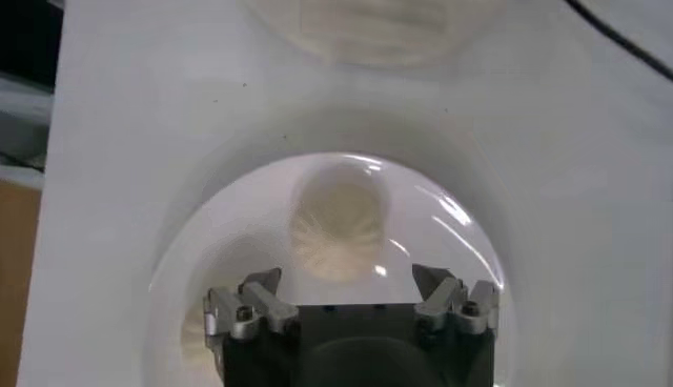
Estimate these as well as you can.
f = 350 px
The camera is separated from point (x=122, y=147) by 0.31 metres.
The image puts point (x=236, y=120) at a depth of 0.31 metres.
Going straight from the baozi located at (x=337, y=226) to point (x=323, y=288) covers 0.07 metres.
Looking through the camera, the baozi located at (x=337, y=226) is about 0.28 metres away.
The estimated depth of point (x=220, y=40) from the camera is 0.32 metres.
Point (x=323, y=288) lies at roughly 0.31 metres from the camera.
From the viewpoint of this photo, point (x=546, y=203) is 0.34 metres away.
From the viewpoint of this photo, point (x=146, y=61) is 0.31 metres away.
